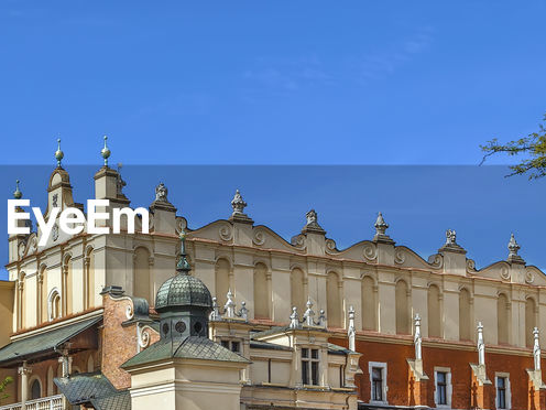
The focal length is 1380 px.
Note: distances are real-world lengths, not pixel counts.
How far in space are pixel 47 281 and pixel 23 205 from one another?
4.89 meters

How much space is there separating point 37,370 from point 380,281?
17018mm

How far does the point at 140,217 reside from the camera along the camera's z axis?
192ft

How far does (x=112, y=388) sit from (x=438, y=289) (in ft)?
72.7

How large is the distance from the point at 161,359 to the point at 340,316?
2133 centimetres

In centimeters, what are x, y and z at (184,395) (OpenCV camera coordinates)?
(-277, 594, 4289)

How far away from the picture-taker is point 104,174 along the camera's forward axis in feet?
191

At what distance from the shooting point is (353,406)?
55.4 m

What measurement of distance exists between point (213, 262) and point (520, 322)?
17.9 m

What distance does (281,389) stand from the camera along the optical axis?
52.5m

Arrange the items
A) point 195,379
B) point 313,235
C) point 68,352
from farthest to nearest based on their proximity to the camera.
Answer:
point 313,235, point 68,352, point 195,379

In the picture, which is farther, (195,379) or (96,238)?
(96,238)

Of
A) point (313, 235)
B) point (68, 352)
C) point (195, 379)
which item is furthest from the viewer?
point (313, 235)

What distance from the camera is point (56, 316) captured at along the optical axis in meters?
59.6

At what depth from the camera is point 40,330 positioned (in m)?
60.4

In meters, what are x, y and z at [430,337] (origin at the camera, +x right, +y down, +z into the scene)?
(7.47, 6.30, 65.88)

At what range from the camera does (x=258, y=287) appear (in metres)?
61.4

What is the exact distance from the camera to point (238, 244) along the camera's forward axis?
60.7 m

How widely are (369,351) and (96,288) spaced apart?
529 inches

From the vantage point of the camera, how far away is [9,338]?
208ft

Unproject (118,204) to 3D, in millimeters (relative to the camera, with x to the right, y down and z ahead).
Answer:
(-6543, -23, 57950)

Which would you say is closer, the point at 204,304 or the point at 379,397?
the point at 204,304

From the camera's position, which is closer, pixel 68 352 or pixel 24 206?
pixel 68 352
